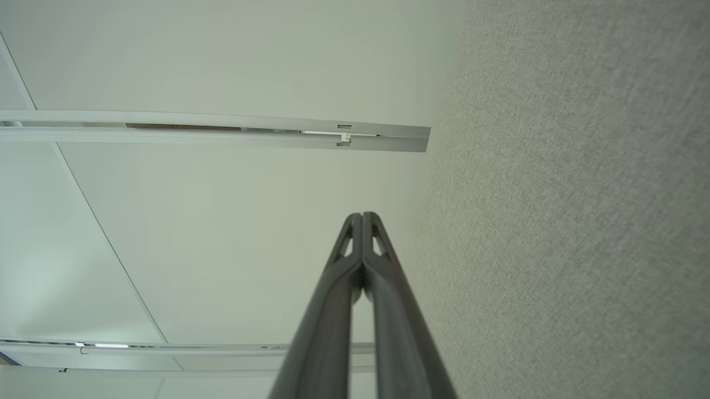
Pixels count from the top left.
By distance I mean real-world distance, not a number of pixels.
Now find how far pixel (50, 232) is from pixel (541, 75). -> 1.366 m
how far pixel (570, 80) from pixel (236, 217) -> 0.887 m
Is the distance from the camera to pixel (236, 217) smaller than the distance from the camera to pixel (640, 162)? -> no
